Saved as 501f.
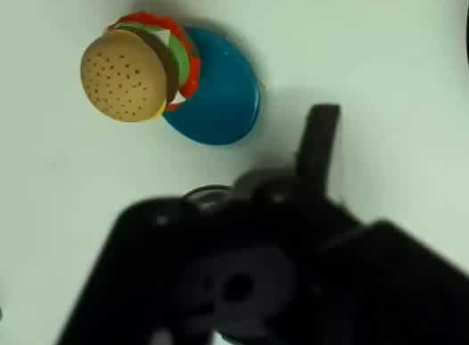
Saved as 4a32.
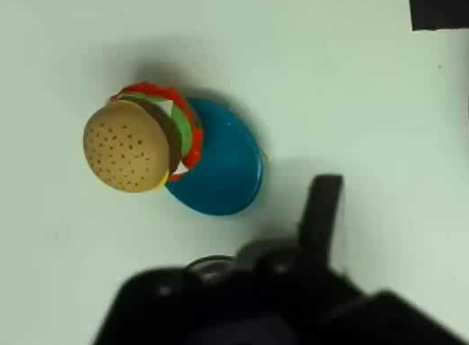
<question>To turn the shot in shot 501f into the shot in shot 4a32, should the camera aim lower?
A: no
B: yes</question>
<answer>A: no</answer>
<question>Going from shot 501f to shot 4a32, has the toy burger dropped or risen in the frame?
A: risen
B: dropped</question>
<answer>B: dropped</answer>
